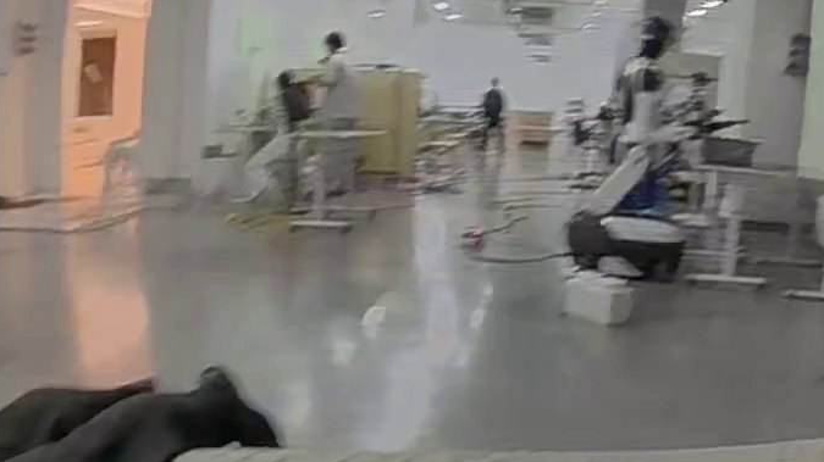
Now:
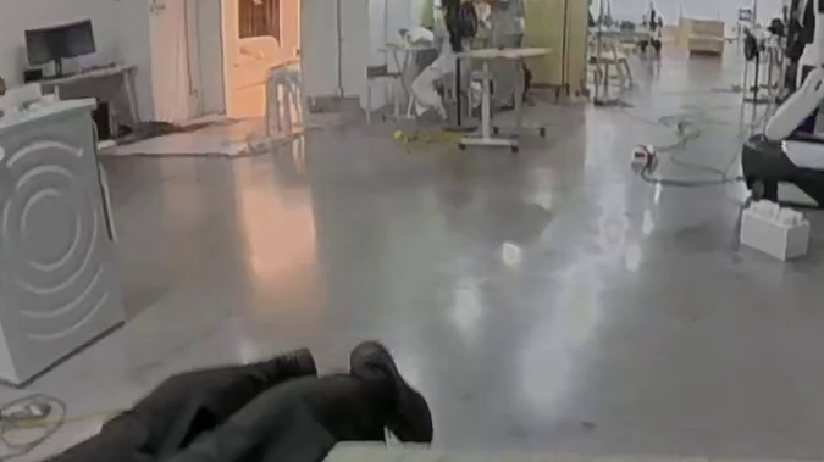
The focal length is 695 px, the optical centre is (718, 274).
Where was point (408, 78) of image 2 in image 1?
[242, 160]
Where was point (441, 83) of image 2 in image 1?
[274, 166]
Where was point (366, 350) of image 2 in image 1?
[210, 374]
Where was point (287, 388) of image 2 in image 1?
[139, 399]
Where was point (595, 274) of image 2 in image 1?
[425, 346]
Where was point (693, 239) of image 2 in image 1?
[521, 310]
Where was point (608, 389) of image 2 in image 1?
[441, 442]
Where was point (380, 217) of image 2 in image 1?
[210, 297]
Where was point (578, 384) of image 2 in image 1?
[411, 439]
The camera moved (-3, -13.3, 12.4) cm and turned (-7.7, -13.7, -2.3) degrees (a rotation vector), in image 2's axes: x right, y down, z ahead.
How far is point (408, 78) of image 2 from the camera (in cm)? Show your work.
Same point in image 1: (242, 160)
Lens distortion: too large to triangulate
Estimated depth ≈ 592.6 cm
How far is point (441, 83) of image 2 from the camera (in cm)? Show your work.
Same point in image 1: (274, 166)
Lens distortion: too large to triangulate
Estimated depth ≈ 577.3 cm
